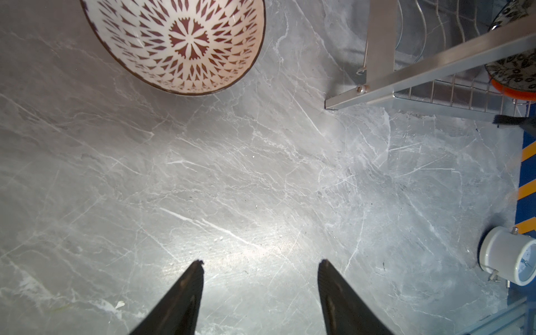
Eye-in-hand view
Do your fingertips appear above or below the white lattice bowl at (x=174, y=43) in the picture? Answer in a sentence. The fingertips appear below the white lattice bowl at (x=174, y=43) in the picture.
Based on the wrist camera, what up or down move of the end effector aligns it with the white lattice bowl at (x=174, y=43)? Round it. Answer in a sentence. In the end effector's frame, the white lattice bowl at (x=174, y=43)'s up/down displacement from the approach line is 0.10 m up.
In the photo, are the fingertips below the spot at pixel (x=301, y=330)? Nope.
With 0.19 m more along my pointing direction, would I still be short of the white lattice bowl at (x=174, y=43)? Nope.
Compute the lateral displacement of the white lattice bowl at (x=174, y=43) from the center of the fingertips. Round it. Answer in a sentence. To be in line with the white lattice bowl at (x=174, y=43), the fingertips should slide 0.08 m left.
